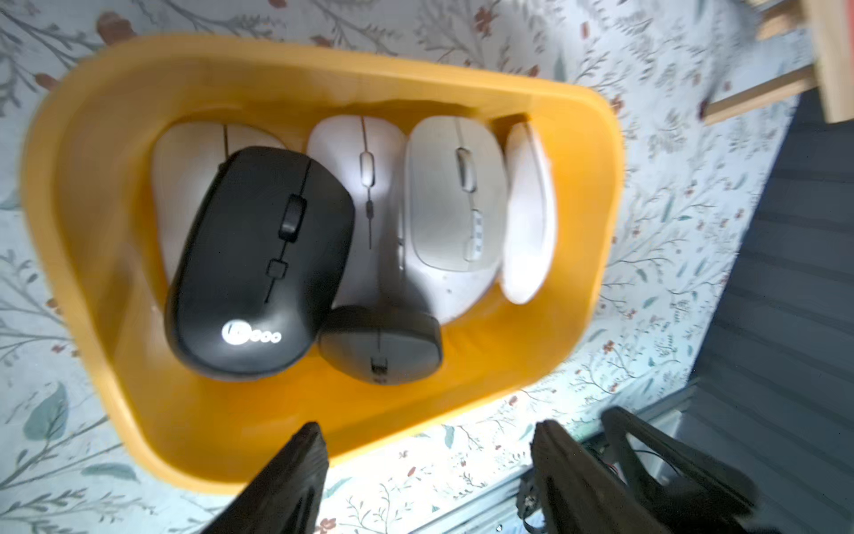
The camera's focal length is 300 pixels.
[request] The black sticker-marked plastic mouse at x=380, y=345 wider than 30 mm?
[reply] Yes
[request] The black sticker-marked plastic mouse at x=380, y=345 is fixed in place; which horizontal direction should the white logo at x=238, y=332 be shifted to reach it?
[reply] Right
